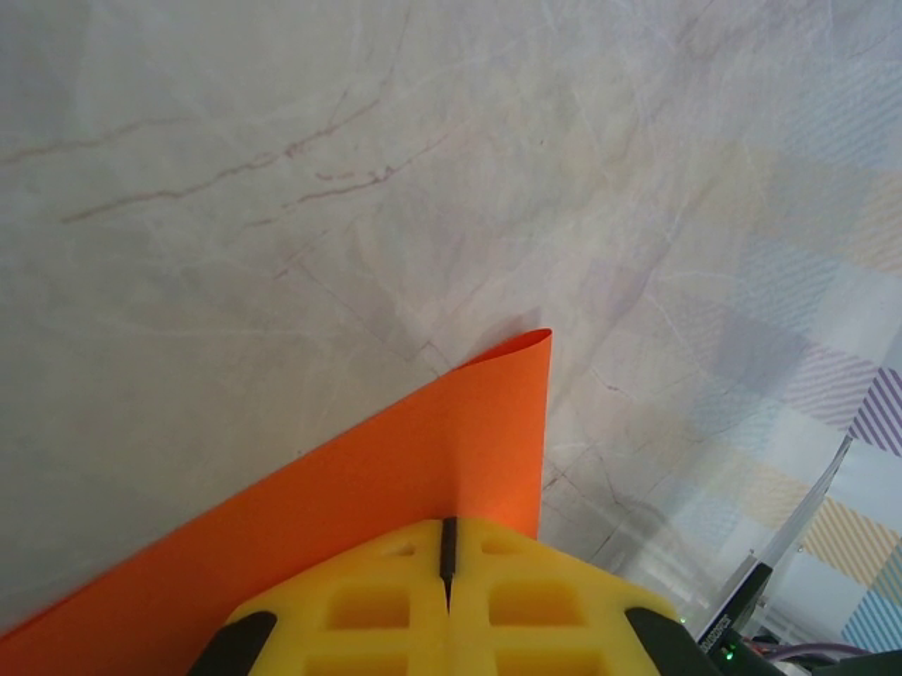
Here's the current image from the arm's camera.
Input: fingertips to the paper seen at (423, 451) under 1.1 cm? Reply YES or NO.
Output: NO
